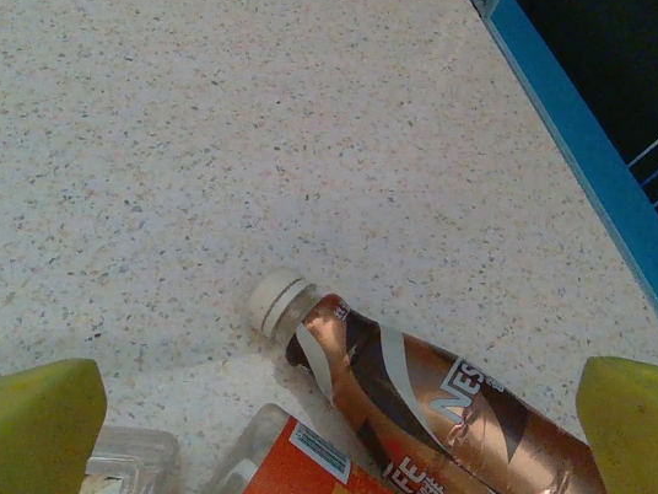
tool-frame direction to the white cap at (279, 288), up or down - Down
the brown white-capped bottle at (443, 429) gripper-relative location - Right 1.5 inches, down 3.1 inches, forward 2.1 inches
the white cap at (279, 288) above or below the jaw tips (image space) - Above
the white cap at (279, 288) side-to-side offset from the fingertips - Left 1.0 inches
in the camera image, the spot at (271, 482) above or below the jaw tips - Below
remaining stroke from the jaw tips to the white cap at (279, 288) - 4.3 inches
